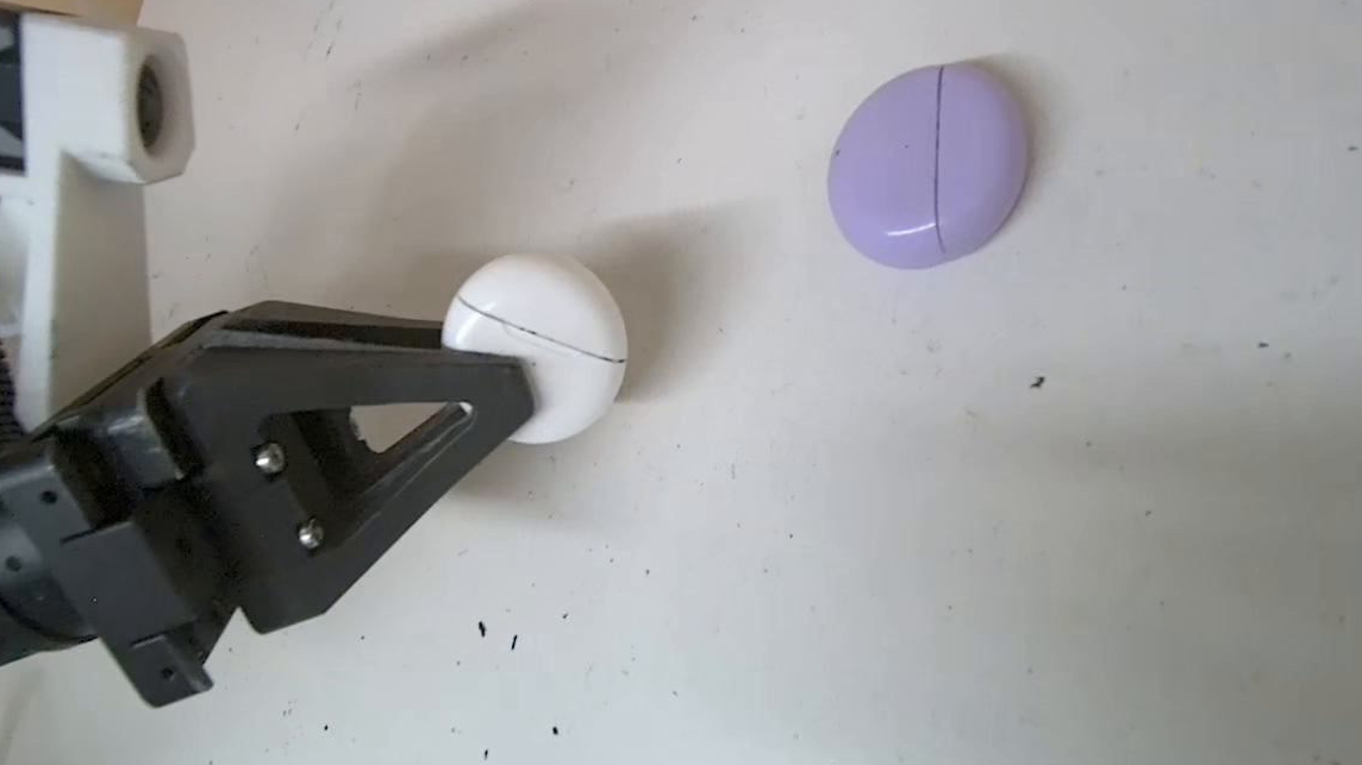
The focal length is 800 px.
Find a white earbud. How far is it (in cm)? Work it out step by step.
Location: (530, 307)
Edge pixels: (488, 264), (598, 418)
Apparent span = sqrt((598 - 488)**2 + (418 - 264)**2) = 189 px
Actual span ~ 4.8 cm
Distance from the camera = focal length * actual span / apparent span = 800 * 4.8 / 189 = 20.3 cm
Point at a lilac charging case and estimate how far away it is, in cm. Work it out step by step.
Location: (926, 169)
Edge pixels: (829, 191), (1027, 142)
Apparent span = sqrt((1027 - 829)**2 + (191 - 142)**2) = 204 px
Actual span ~ 4.8 cm
Distance from the camera = focal length * actual span / apparent span = 800 * 4.8 / 204 = 18.8 cm
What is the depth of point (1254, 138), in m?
0.176
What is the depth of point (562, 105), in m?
0.312
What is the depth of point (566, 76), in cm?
31.5
